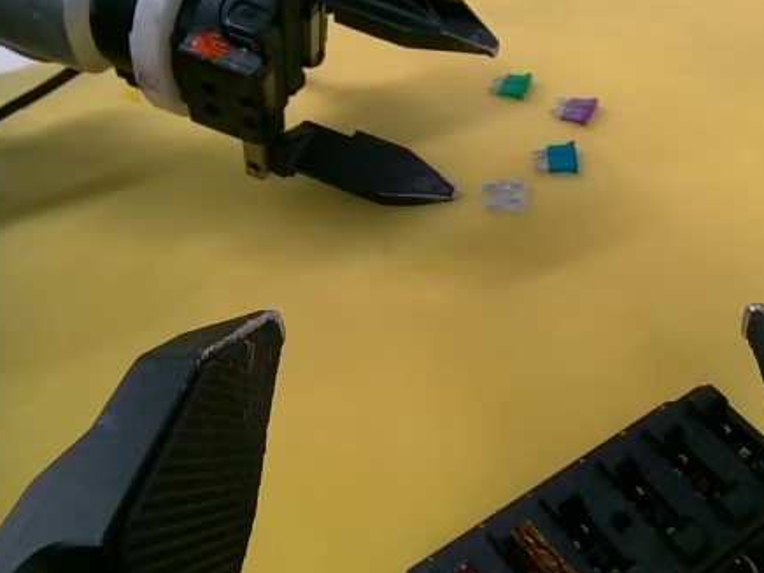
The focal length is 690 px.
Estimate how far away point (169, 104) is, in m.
0.26
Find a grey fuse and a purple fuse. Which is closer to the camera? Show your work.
Grey fuse: at (505, 197), depth ≈ 28.5 cm
Purple fuse: at (577, 113), depth ≈ 32.3 cm
Comparison: 28.5 < 32.3
Answer: grey fuse
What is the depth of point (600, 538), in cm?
15.4
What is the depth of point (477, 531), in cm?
15.7
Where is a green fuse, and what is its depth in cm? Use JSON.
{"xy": [510, 84], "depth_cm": 34.5}
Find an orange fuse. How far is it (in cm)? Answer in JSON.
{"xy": [545, 565], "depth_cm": 14.4}
